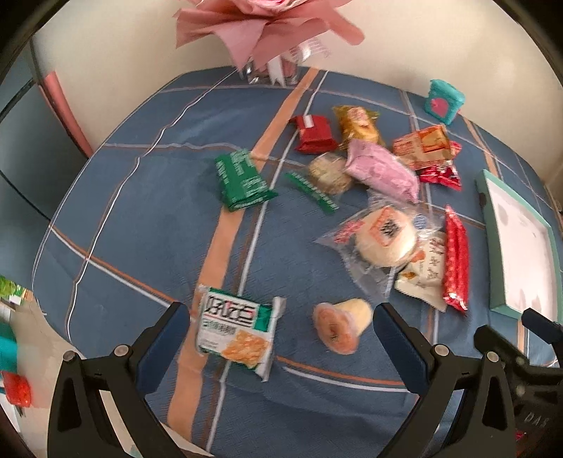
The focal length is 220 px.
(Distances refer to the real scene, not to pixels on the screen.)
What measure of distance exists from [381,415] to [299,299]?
0.14 metres

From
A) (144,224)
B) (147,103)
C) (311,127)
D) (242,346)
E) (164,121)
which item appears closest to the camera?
(242,346)

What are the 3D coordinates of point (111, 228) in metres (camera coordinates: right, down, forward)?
(-0.223, -0.018, 0.222)

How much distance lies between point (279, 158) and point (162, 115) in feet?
0.97

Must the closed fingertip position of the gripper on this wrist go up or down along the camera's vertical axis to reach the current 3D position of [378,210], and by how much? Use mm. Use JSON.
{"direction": "up", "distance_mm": 63}

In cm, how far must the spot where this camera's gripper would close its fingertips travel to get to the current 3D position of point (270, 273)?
6.4

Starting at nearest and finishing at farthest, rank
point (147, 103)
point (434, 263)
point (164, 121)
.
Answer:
point (434, 263) < point (164, 121) < point (147, 103)

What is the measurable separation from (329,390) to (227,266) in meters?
0.14

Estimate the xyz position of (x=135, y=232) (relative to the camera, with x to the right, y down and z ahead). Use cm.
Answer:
(-17.3, -1.1, 21.7)

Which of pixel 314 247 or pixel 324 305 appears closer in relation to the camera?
pixel 324 305

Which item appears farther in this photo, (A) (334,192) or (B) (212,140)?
(B) (212,140)

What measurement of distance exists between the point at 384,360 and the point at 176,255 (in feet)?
0.73

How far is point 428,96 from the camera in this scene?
1.005 feet

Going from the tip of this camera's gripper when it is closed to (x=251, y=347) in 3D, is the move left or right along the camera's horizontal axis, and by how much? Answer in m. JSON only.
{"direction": "left", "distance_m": 0.021}

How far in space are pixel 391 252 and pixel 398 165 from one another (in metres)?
0.11

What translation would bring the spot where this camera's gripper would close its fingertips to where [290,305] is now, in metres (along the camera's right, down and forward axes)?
(0.009, 0.020, 0.050)

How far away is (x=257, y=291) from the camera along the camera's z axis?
0.19 meters

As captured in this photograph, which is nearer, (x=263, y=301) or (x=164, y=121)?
(x=263, y=301)

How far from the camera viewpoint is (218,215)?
22.1cm

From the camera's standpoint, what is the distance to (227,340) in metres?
0.14

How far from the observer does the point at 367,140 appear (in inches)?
9.17

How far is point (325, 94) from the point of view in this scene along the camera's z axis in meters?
0.33

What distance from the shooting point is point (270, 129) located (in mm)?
285

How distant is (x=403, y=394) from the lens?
13.6cm

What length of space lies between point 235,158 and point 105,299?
0.729ft

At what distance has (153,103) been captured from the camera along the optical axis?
375 millimetres

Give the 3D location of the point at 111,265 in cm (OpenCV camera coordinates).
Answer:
(-20.1, 2.8, 20.0)
